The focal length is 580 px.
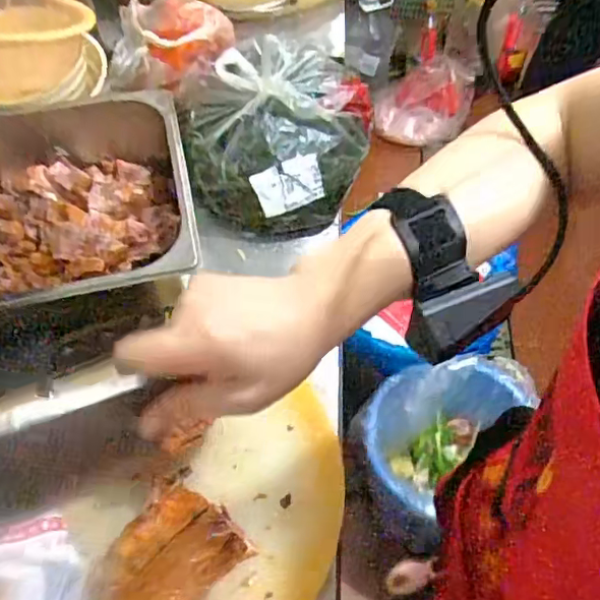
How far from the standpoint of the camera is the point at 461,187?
0.35m

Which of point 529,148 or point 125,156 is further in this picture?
point 125,156

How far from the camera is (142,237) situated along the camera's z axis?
0.66m

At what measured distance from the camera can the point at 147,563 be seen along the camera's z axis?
0.44 m

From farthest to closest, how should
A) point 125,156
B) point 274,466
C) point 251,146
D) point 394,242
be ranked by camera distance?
point 125,156
point 251,146
point 274,466
point 394,242

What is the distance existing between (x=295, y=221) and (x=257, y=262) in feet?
0.21

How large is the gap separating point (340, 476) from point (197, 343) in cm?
31.3

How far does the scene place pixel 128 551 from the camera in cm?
45.8

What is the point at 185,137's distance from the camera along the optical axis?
2.209 ft

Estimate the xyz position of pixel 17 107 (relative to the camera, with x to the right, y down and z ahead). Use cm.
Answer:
(-29.7, -19.9, 66.8)

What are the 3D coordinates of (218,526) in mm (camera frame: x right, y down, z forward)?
(-65, 183, 455)

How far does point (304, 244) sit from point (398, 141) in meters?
1.21

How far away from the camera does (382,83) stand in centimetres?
173.7

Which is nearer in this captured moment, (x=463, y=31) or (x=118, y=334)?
(x=118, y=334)

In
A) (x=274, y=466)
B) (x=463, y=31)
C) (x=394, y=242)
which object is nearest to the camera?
(x=394, y=242)

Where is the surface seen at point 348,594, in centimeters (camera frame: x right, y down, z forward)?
(10.2, 61.8, 115.4)

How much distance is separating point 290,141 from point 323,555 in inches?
16.63

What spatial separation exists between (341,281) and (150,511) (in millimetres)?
291

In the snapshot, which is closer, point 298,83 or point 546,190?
point 546,190

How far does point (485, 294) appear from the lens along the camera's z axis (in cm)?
33.6

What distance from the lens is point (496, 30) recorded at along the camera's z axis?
5.672ft

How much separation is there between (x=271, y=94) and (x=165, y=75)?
0.395 ft

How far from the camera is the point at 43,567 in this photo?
462mm
